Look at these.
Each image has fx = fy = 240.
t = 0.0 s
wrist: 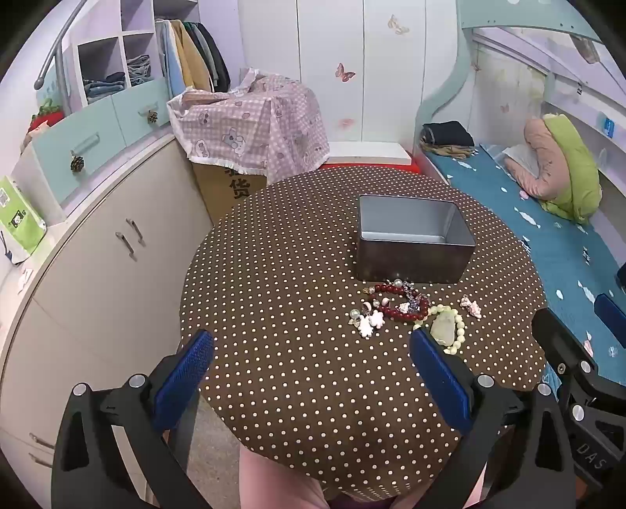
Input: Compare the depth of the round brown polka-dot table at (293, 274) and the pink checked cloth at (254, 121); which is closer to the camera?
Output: round brown polka-dot table
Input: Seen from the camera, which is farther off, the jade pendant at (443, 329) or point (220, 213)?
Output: point (220, 213)
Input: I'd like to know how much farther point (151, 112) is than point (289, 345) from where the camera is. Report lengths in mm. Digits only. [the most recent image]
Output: 462
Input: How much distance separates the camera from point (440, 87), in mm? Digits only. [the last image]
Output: 1132
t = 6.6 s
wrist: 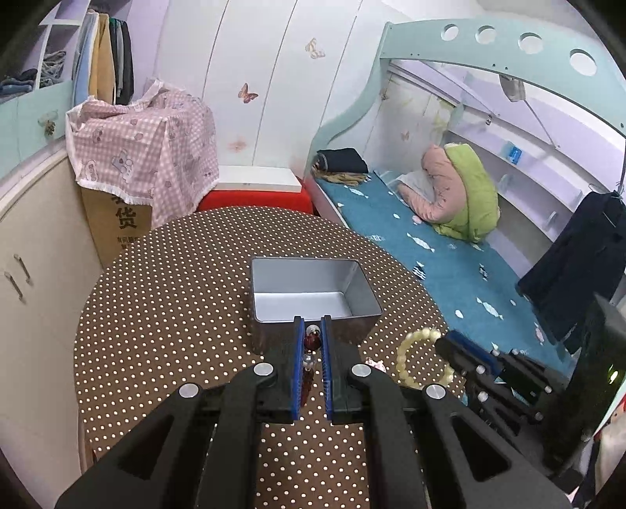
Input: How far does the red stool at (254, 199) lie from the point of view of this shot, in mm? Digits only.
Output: 1329
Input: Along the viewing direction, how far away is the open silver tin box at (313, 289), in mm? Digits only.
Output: 347
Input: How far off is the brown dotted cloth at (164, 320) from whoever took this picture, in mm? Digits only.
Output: 258
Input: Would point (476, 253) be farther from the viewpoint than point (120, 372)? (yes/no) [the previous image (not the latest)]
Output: No
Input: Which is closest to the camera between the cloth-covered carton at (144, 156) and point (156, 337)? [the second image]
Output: point (156, 337)
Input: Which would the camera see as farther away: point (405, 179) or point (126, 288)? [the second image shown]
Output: point (405, 179)
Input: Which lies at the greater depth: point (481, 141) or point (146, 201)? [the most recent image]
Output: point (481, 141)
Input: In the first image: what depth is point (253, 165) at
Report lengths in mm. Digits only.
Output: 881
